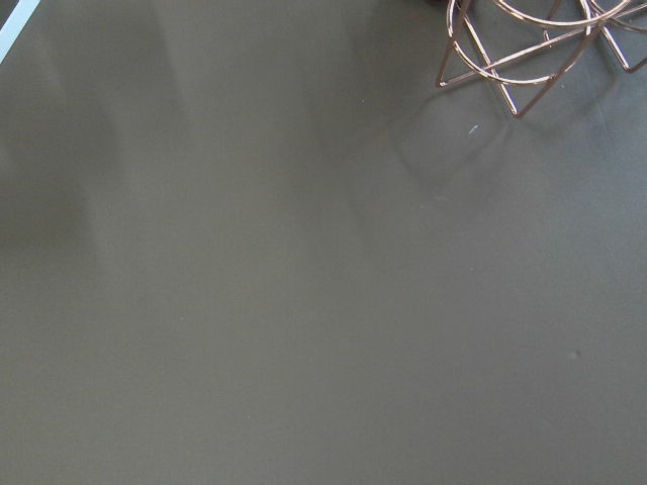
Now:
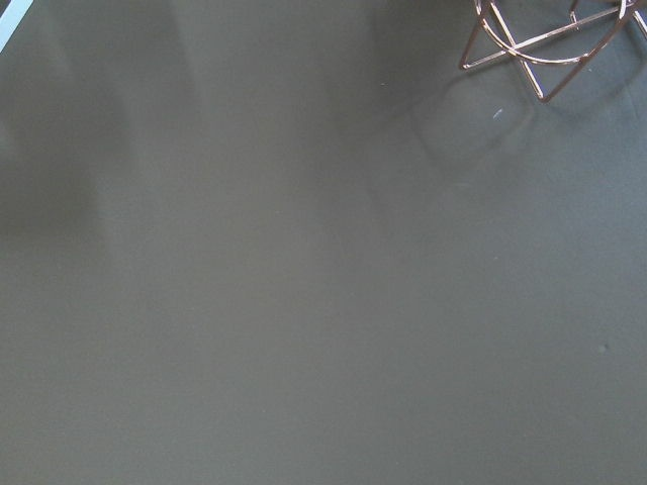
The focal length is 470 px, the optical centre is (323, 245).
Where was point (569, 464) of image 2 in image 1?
[542, 466]
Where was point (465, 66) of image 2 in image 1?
[441, 83]
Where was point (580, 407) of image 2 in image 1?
[553, 412]
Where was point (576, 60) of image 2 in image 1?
[546, 79]
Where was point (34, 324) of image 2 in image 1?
[29, 335]
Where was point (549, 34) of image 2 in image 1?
[523, 52]
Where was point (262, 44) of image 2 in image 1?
[247, 63]
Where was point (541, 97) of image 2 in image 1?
[515, 113]
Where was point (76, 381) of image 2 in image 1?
[69, 389]
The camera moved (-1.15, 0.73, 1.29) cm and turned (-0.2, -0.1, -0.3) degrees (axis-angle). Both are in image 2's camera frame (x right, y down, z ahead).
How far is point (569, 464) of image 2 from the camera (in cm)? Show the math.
In image 1: (542, 466)
Lens distortion: small
With the camera's turn undone = (542, 466) rotated by (0.2, 0.1, 0.3) degrees = (541, 465)
Shift in x = 541 - 569 = -28 px
Pixels from centre = 541 - 323 = 218 px
Depth = (focal length * move right - pixels from centre * move ahead) / shift = (470 * (-1.15) - 218 * 1.29) / (-28) = (-540.5 - 281.22) / (-28) = -821.72 / (-28) = 29.3 cm
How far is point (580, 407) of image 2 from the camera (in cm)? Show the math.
In image 1: (553, 412)
Lens distortion: small
With the camera's turn undone = (553, 412) rotated by (0.2, 0.1, 0.3) degrees = (553, 411)
Shift in x = 553 - 580 = -27 px
Pixels from centre = 553 - 323 = 230 px
Depth = (focal length * move right - pixels from centre * move ahead) / shift = (470 * (-1.15) - 230 * 1.29) / (-27) = (-540.5 - 296.7) / (-27) = -837.2 / (-27) = 31.0 cm
